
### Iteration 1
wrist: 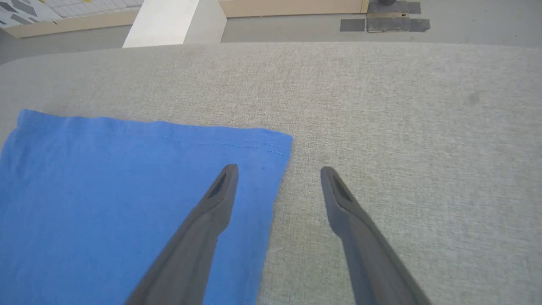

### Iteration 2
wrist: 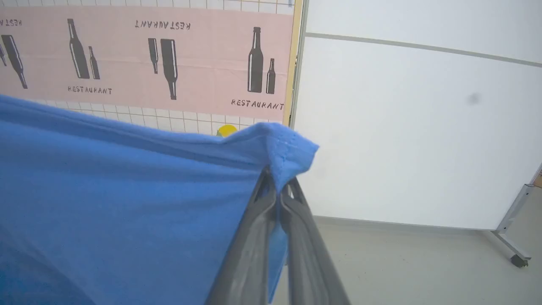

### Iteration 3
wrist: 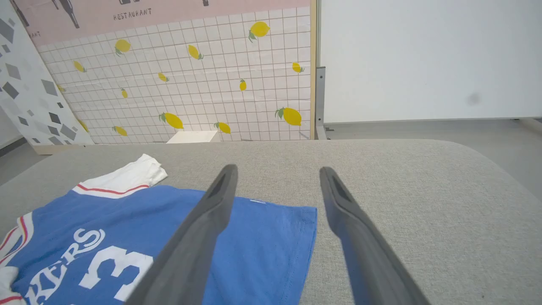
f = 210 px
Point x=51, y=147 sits 117 cm from the camera.
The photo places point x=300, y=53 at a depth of 72 cm.
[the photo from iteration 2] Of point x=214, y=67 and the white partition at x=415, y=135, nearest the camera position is point x=214, y=67.
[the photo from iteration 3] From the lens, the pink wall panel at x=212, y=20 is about 70 cm away.
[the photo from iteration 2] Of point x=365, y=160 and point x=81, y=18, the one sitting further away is point x=365, y=160.
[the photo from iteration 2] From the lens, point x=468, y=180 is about 83 cm away.
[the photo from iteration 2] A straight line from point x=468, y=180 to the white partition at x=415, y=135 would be 33 cm long.
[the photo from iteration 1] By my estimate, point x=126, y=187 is 19 cm from the camera.
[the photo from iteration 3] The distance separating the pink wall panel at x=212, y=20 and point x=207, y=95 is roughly 27 cm.
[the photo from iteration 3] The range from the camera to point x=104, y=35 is 77 cm.
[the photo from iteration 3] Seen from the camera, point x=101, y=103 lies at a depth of 95 cm.
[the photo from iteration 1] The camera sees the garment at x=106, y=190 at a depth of 20 cm.
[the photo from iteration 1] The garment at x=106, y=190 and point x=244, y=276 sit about 15 cm from each other.
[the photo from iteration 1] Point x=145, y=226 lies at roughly 18 cm from the camera.
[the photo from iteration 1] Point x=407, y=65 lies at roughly 19 cm from the camera.
